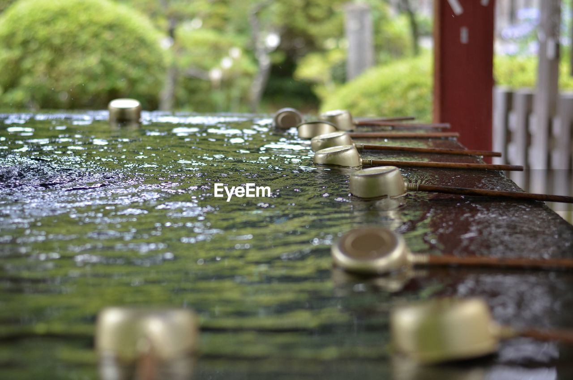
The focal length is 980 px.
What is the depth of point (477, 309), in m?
1.046
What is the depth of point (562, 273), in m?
1.158
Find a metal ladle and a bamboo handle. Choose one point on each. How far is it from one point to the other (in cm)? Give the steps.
Metal ladle: at (356, 161), depth ≈ 167.5 cm
Bamboo handle: at (440, 165), depth ≈ 168.6 cm
Offset in the image plane ≈ 14.6 cm
Depth offset = 168.6 - 167.5 = 1.1 cm
Total distance = √(offset in the image plane² + depth offset²) = √(14.6² + 1.1²) = 14.6 cm
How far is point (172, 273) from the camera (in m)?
1.189
